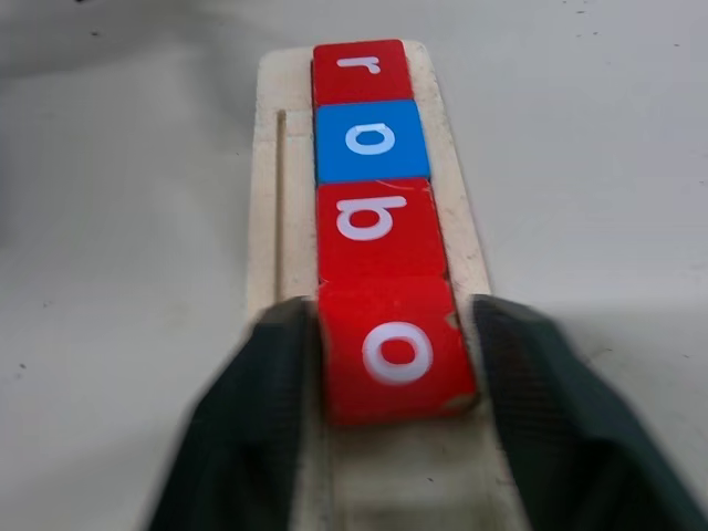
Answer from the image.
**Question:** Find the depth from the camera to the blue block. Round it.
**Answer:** 13 cm

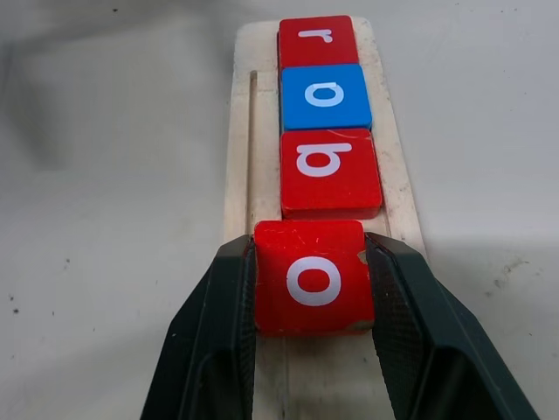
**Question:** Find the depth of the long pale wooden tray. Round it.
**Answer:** 9 cm

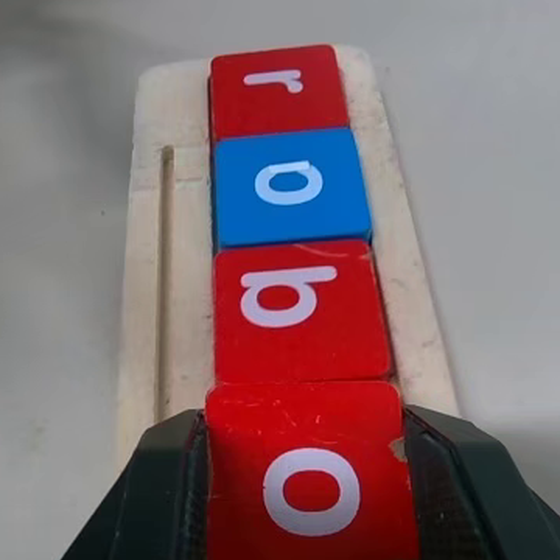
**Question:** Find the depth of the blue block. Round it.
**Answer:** 13 cm

